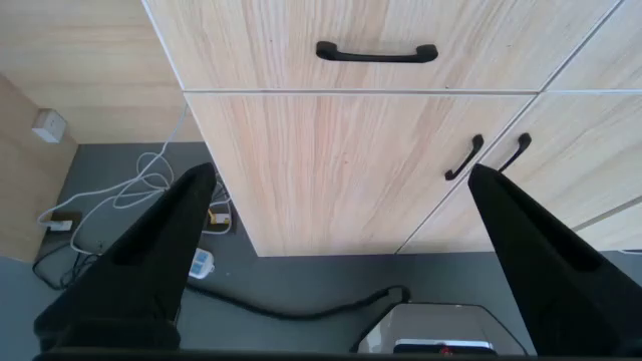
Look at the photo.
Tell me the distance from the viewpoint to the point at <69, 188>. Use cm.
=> 109.4 centimetres
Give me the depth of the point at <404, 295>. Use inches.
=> 39.7 inches
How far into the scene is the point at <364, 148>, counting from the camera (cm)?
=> 52.4 centimetres
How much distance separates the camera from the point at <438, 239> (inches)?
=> 36.7 inches
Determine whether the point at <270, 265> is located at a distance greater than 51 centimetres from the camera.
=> yes
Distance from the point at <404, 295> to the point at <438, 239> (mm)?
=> 213 millimetres
